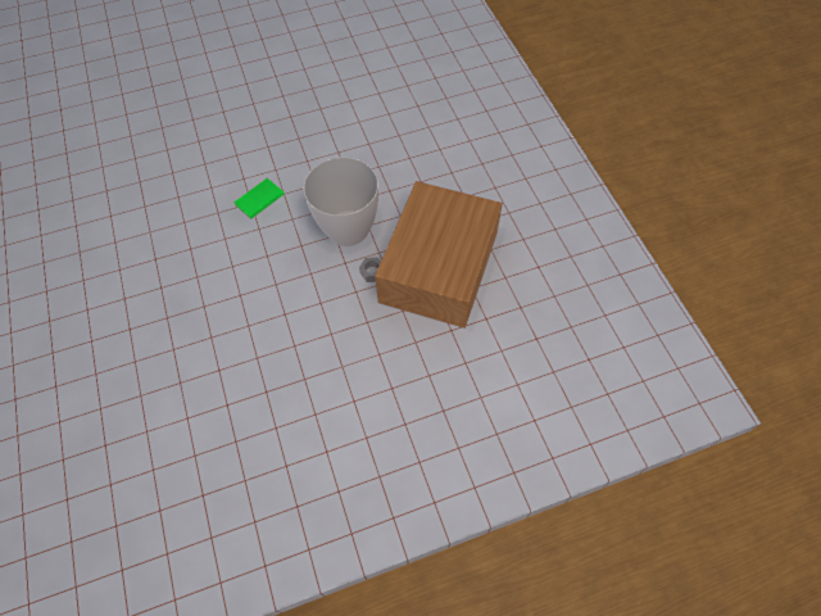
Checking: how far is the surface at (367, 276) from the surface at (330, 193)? 12 cm
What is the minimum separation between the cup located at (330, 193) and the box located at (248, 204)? 7 cm
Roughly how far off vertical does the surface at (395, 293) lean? 0 degrees
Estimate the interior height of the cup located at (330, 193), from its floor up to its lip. 8 cm
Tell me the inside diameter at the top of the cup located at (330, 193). 8 cm
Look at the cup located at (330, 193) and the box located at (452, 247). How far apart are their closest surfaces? 3 cm
